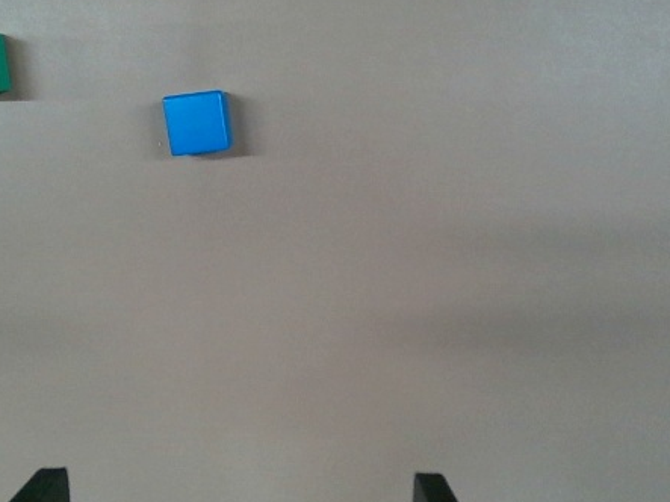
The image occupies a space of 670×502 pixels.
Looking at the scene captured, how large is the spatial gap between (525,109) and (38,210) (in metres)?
0.468

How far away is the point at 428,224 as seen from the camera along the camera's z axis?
57.4 centimetres

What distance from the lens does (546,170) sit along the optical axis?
22.39 inches

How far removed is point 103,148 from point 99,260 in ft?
0.360

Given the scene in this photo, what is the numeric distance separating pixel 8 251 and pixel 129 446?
243mm

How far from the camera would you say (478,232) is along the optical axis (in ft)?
1.899

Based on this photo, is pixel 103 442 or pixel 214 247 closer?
pixel 214 247

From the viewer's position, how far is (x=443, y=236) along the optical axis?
57.8 cm

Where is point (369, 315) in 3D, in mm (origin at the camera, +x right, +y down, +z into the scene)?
(34, 65, 593)

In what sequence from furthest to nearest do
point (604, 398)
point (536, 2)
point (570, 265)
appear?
point (604, 398), point (570, 265), point (536, 2)

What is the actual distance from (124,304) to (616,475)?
562 millimetres

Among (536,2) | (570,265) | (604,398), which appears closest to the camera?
(536,2)

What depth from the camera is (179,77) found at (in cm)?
52.4

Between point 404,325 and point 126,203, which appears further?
point 404,325

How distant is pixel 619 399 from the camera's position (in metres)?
0.634

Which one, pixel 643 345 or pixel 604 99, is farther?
pixel 643 345

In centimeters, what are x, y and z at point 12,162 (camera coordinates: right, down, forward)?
(-30.4, -8.4, 53.1)

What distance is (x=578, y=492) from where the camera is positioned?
2.169 ft

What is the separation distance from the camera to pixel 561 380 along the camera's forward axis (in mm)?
625

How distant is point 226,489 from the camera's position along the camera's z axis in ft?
2.078

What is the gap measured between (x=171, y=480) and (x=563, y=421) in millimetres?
430

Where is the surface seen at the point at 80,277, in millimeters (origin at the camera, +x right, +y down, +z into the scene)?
(-253, 26, 563)

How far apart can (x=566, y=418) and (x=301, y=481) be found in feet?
0.961
